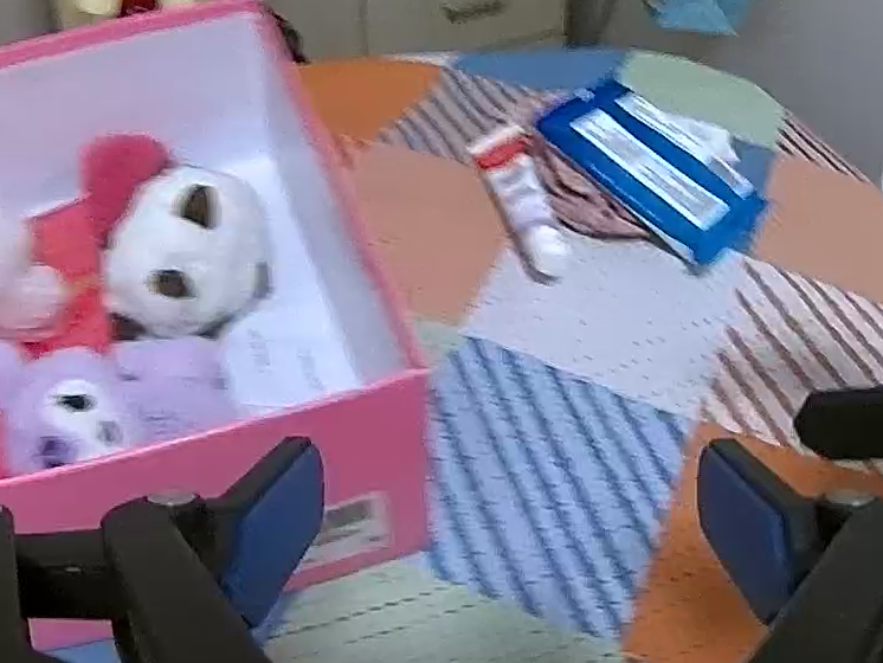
(1) If the blue packet near (645, 156) is handed over to where the small white tube near (501, 156) sits, which way does it travel in the image, right or left?
a) left b) right
Solution: a) left
(2) Turn this picture upside down. Is the blue packet near (645, 156) then on the right or left of the small white tube near (501, 156)?
a) right b) left
Solution: b) left
